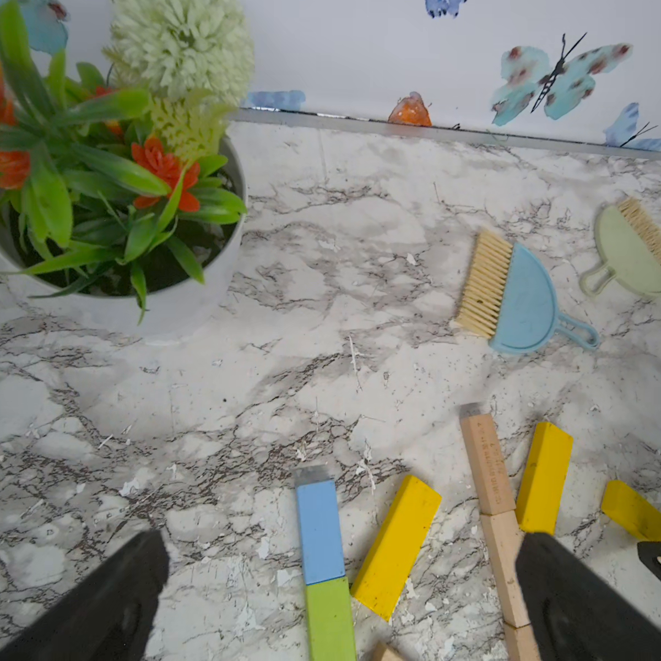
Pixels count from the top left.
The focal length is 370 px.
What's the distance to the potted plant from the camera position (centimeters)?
14.5

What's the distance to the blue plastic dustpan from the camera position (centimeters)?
38.1

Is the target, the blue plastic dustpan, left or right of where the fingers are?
right

